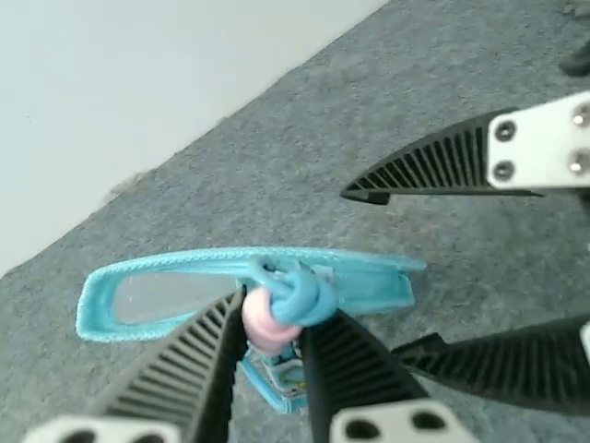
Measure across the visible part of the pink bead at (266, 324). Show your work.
Physical size ≈ 1.6 cm
Endpoints: (244, 299), (284, 344)
Size in pixels = √((284 - 244)² + (344 - 299)²) = 60 px
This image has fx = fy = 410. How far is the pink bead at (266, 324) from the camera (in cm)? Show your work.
Distance = focal length · physical size / size in pixels = 410 · 1.6 / 60 = 10.9 cm
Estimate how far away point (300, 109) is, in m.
0.442
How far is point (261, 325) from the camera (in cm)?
10.5
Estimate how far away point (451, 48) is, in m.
0.419
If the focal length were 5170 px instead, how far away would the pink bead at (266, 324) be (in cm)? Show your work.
Distance = focal length · physical size / size in pixels = 5170 · 1.6 / 60 = 137.9 cm
